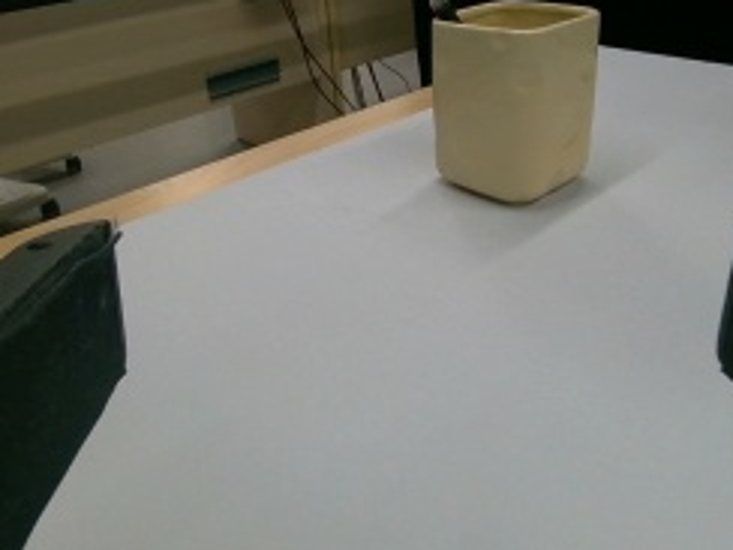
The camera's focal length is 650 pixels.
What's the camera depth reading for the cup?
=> Approximately 36.9 cm.
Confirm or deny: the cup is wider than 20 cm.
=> No.
